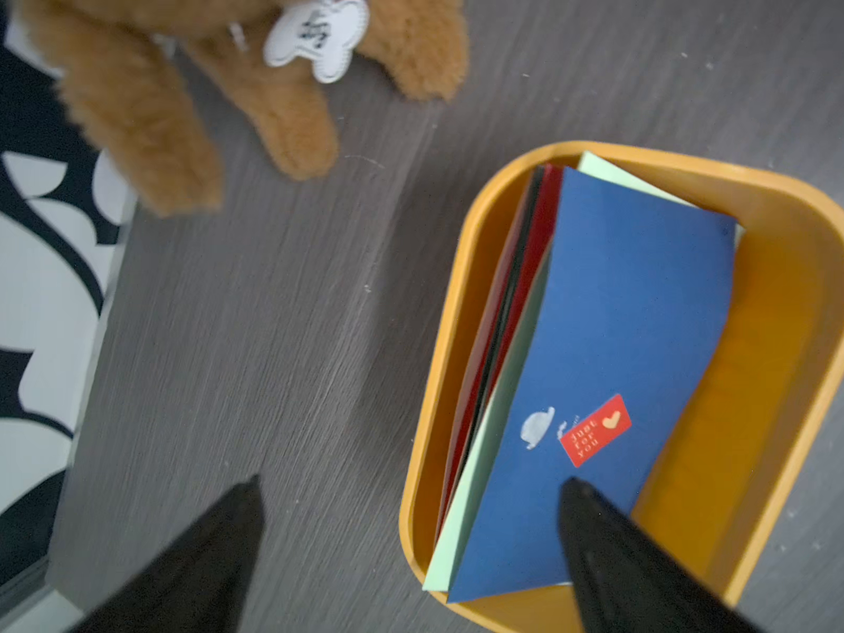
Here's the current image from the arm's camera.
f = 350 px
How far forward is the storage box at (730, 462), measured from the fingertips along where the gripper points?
6.4 cm
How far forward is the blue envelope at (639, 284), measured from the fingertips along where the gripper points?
8.4 cm
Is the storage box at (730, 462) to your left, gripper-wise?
no
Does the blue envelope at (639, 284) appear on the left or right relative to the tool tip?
right
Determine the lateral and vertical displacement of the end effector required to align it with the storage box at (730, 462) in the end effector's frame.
right by 16.6 cm, then down by 5.9 cm
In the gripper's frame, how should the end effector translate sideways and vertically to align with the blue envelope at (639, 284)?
right by 10.7 cm, then up by 2.4 cm
